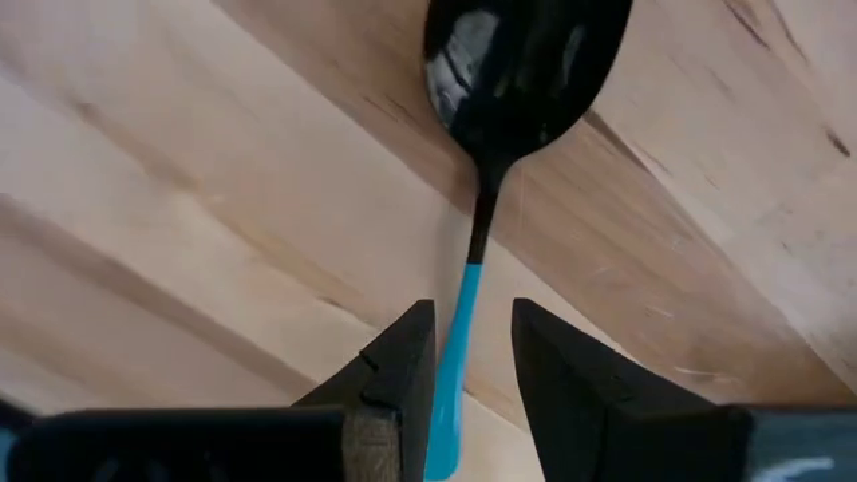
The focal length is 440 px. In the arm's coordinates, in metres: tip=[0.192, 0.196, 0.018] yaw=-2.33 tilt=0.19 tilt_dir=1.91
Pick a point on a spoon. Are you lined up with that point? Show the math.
Spoon: pixel (518, 54)
Going straight down, the gripper lands at: (478, 251)
Error right in the picture ≈ 0.007 m
Error up in the picture ≈ 0.058 m
Picture right, in the arm's axes = (cos(yaw), sin(yaw)) = (cos(-2.33), sin(-2.33)) = (-0.688, -0.725)
Picture up, in the arm's axes = (-sin(yaw), cos(yaw)) = (0.725, -0.688)
Move = error right × picture right + error up × picture up = 0.007 × (-0.688, -0.725) + 0.058 × (0.725, -0.688) = (0.037, -0.045) m
Goal = tip + move = (0.192, 0.196) + (0.037, -0.045) = (0.229, 0.151) m
Distance to move = √(0.037² + (-0.045)²) = 0.058 m
Lined up (within 0.02 m)? 0.058 ≥ 0.02, so no
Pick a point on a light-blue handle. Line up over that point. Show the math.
Light-blue handle: pixel (445, 435)
Going straight down, the gripper lands at: (478, 251)
Error right in the picture ≈ -0.009 m
Error up in the picture ≈ -0.090 m
Picture right, in the arm's axes = (cos(yaw), sin(yaw)) = (cos(-2.33), sin(-2.33)) = (-0.688, -0.725)
Picture up, in the arm's axes = (-sin(yaw), cos(yaw)) = (0.725, -0.688)
Move = error right × picture right + error up × picture up = -0.009 × (-0.688, -0.725) + (-0.090) × (0.725, -0.688) = (-0.059, 0.068) m
Goal = tip + move = (0.192, 0.196) + (-0.059, 0.068) = (0.133, 0.264) m
Distance to move = √((-0.059)² + 0.068²) = 0.090 m
Lined up already (within 0.02 m)? 0.090 ≥ 0.02, so no
